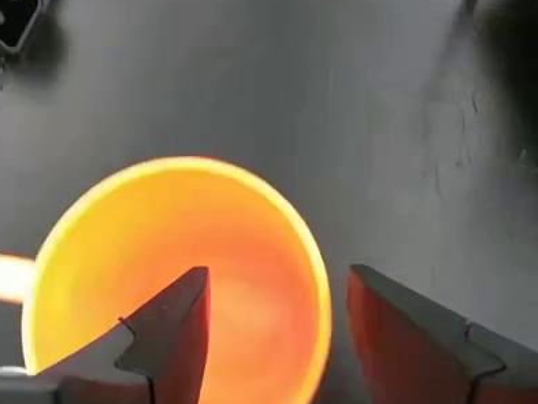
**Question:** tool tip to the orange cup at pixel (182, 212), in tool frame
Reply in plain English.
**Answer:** Head 1.1 inches left, 0.1 inches up and 1.6 inches forward.

